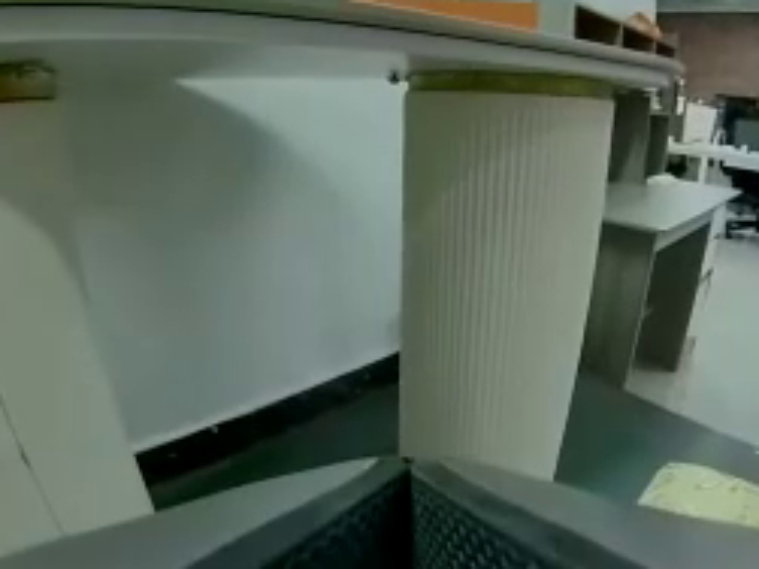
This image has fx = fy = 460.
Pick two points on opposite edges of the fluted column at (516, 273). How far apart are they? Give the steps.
True size: about 25.6 cm
Edge pixels: (403, 263), (590, 280)
Size in the image = sqrt((590 - 403)^2 + (280 - 263)^2) = 188 px
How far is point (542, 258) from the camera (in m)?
0.552
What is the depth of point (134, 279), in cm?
69.5
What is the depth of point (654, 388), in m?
1.573
